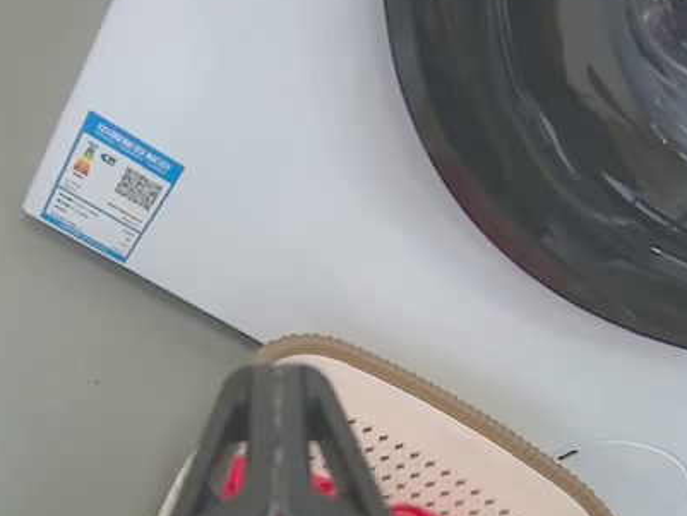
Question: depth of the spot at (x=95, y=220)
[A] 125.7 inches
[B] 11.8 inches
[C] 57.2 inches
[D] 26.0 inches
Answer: D

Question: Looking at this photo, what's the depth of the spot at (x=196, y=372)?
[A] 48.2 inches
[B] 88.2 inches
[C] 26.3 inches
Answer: C

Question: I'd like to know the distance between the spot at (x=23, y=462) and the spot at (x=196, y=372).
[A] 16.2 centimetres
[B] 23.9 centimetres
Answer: A

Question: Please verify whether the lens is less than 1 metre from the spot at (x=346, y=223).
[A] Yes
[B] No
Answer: A

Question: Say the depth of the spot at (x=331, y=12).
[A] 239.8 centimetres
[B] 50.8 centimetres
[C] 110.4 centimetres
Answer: B

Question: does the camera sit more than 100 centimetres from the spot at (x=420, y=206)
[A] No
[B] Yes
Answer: A

